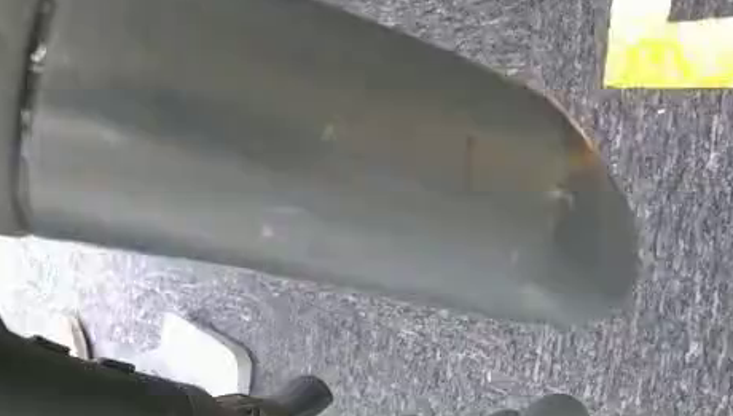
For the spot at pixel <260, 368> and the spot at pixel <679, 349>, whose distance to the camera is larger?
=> the spot at pixel <260, 368>
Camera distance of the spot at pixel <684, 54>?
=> about 55.9 centimeters
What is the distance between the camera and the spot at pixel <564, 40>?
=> about 64.2 centimeters
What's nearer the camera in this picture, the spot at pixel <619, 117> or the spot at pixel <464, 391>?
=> the spot at pixel <619, 117>
